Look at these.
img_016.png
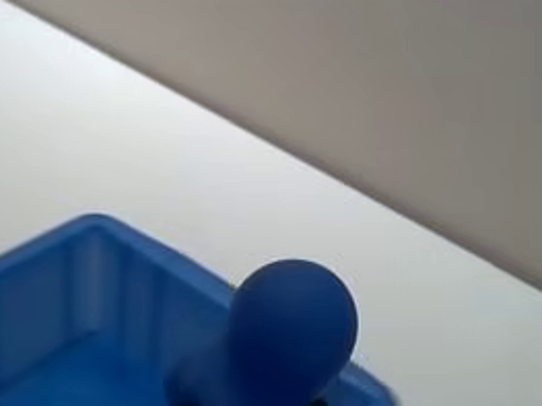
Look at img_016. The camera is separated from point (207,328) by 37.0 cm.
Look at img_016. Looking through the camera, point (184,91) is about 68.2 cm away.
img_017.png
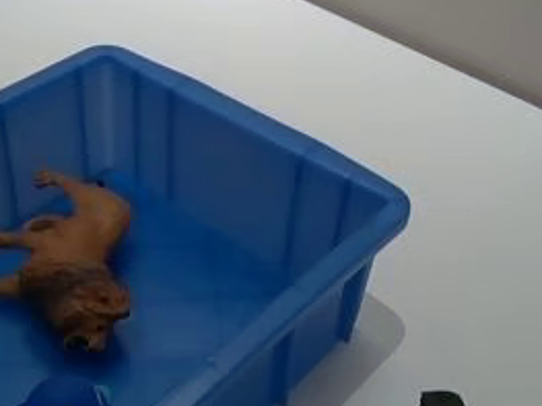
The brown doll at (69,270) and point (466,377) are 17.5 cm apart.
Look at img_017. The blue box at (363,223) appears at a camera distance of 34.1 cm.
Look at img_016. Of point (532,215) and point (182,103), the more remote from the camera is point (182,103).
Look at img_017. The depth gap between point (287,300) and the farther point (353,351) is 7.4 cm.
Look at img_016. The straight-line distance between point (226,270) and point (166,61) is 25.9 cm.
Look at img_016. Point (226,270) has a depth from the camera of 49.3 cm.
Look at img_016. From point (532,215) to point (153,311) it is 26.7 cm.
